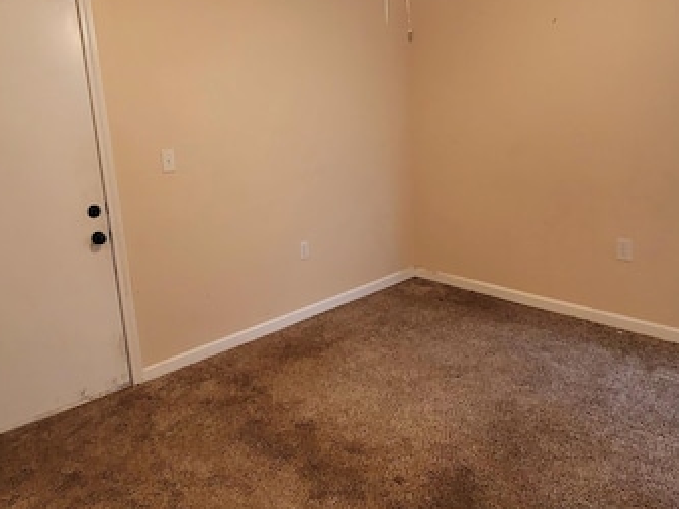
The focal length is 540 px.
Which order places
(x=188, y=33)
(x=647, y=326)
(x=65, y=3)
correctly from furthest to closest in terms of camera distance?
(x=647, y=326) → (x=188, y=33) → (x=65, y=3)

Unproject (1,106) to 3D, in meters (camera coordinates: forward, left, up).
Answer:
(2.23, 1.49, 0.66)

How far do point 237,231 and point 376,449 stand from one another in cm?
151

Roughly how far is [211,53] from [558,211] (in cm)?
231

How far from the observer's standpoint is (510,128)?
3547 mm

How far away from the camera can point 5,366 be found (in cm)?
244

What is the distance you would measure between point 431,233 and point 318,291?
1.07m

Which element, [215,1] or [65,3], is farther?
[215,1]

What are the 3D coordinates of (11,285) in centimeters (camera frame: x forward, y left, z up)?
(240, 153, -14)

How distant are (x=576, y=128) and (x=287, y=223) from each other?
183 cm

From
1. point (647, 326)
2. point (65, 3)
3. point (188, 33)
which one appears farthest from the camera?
point (647, 326)

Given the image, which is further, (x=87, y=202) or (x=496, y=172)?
(x=496, y=172)

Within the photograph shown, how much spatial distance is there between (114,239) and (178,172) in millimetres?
501

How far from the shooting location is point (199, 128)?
9.53 ft

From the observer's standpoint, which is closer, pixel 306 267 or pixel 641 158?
pixel 641 158

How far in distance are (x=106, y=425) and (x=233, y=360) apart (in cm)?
80

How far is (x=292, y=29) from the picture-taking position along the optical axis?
3.22 m

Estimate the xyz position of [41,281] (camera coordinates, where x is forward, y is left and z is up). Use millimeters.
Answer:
(2483, 1432, -127)

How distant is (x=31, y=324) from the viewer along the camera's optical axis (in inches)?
98.0

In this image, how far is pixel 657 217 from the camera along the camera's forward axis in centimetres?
308

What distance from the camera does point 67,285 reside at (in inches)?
101

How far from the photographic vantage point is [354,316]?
3.70 metres

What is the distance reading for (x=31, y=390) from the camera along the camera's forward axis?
2545 millimetres
